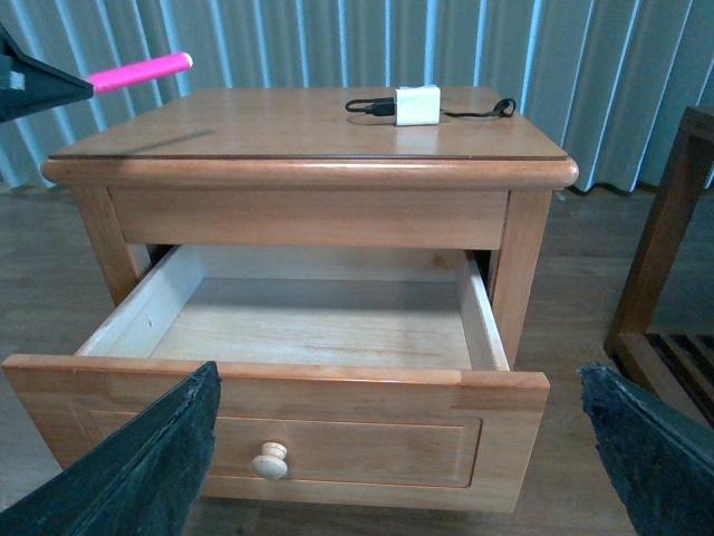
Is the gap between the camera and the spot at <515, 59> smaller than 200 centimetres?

yes

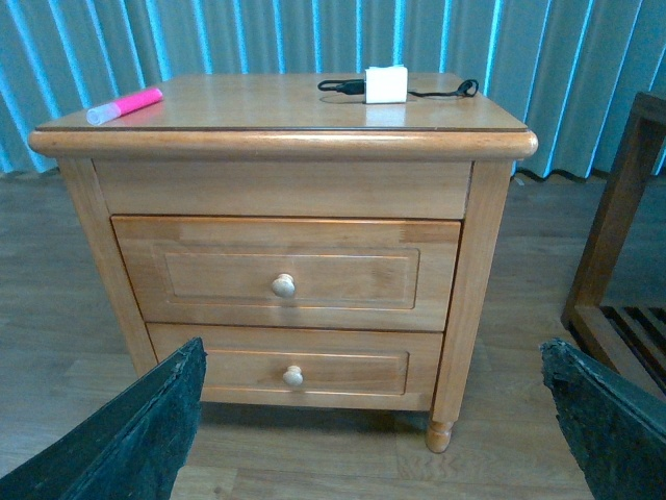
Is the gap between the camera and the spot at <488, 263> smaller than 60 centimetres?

yes

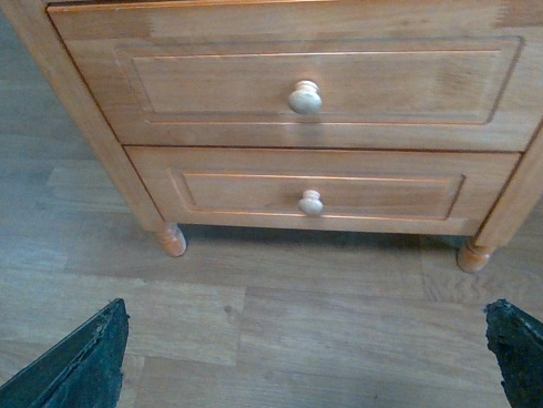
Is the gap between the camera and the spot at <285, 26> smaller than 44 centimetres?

yes

